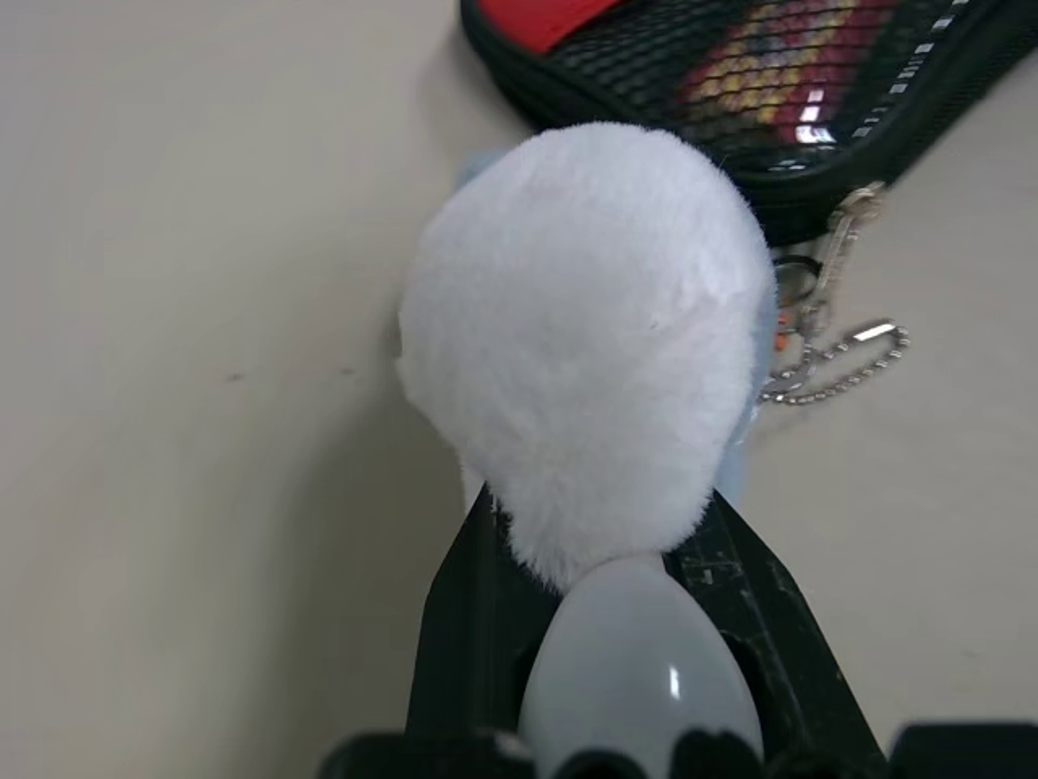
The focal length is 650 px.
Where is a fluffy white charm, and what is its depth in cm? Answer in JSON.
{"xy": [589, 283], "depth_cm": 6.5}
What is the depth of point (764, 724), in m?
0.06
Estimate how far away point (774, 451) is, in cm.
11.2
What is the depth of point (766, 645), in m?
0.06
